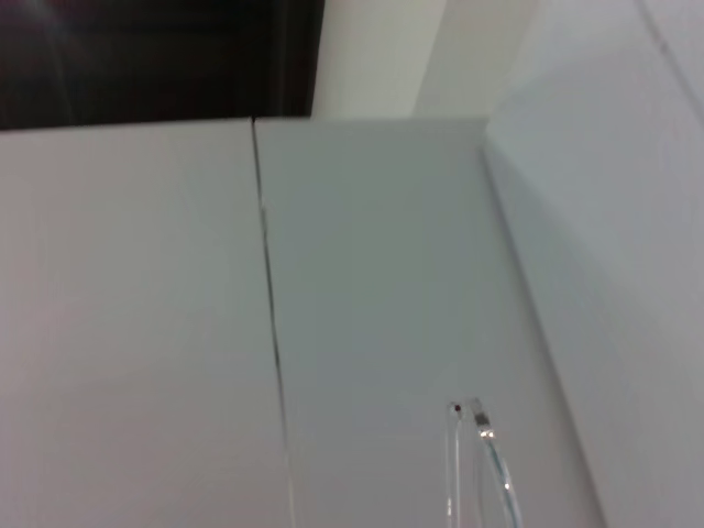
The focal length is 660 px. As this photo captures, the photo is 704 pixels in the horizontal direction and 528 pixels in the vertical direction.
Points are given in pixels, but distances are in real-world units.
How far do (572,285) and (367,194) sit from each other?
306 mm

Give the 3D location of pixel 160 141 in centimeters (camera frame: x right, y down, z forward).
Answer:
(-27.1, -16.9, 91.0)

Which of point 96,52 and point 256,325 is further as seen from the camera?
point 96,52

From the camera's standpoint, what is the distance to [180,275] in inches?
33.55

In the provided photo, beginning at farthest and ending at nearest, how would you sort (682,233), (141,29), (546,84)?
1. (141,29)
2. (546,84)
3. (682,233)

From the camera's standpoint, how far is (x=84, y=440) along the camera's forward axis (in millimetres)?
769

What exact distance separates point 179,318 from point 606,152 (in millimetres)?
533

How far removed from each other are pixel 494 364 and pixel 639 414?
0.691 feet

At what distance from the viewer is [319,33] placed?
232.3 centimetres

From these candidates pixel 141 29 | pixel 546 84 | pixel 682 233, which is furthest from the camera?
pixel 141 29

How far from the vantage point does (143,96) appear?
241.7 cm

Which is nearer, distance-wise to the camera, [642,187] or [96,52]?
[642,187]

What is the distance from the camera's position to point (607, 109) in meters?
0.693

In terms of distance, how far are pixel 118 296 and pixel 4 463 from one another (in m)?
0.222

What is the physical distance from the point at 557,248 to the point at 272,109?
197.3 centimetres

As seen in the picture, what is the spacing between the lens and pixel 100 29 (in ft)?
7.049

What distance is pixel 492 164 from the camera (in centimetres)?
98.5

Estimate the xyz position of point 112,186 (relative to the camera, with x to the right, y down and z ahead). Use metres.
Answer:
(-0.324, -0.104, 0.880)

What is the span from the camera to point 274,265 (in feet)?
2.877

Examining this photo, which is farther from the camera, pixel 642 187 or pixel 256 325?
pixel 256 325

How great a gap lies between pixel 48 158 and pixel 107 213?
10.9 centimetres

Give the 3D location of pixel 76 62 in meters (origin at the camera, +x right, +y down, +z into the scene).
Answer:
(-0.933, -0.672, 2.219)

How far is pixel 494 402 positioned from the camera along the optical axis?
85.9 centimetres
